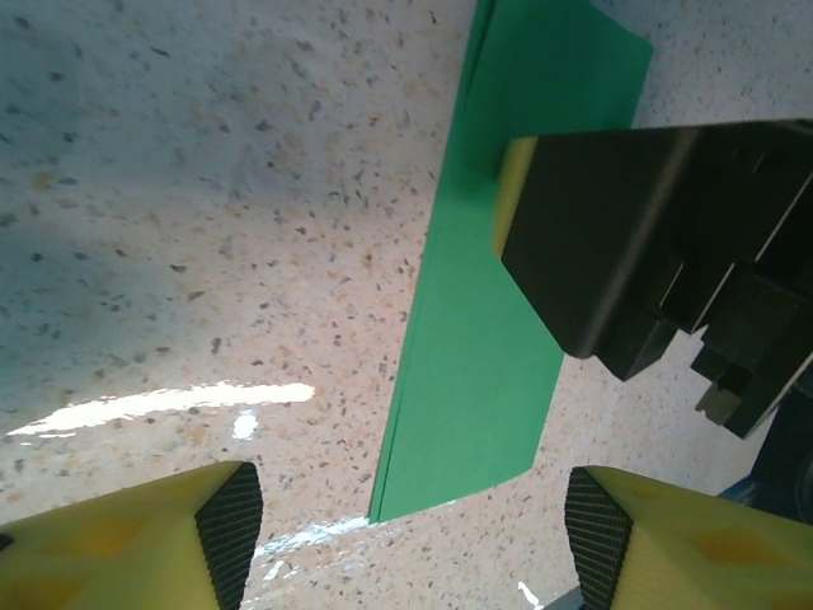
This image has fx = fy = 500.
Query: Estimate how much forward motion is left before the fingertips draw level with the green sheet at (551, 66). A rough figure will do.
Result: around 12 cm
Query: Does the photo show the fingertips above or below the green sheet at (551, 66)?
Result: below
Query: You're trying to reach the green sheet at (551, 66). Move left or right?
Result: right
